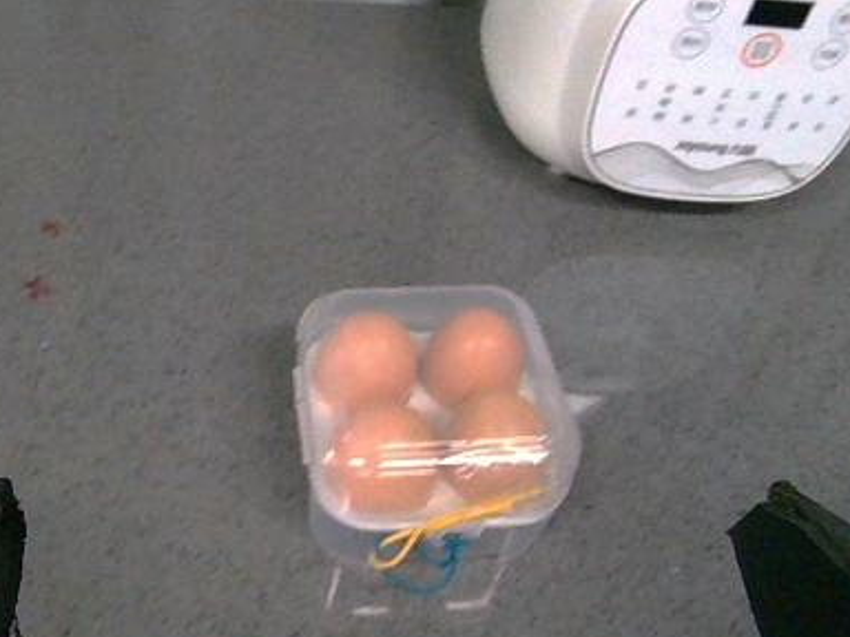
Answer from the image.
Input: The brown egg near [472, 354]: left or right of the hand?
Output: The brown egg near [472, 354]? right.
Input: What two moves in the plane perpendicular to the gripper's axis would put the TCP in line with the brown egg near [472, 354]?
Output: Move the gripper 0.059 m to the right and 0.114 m down.
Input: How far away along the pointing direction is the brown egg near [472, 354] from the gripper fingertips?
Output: Something like 0.221 m.
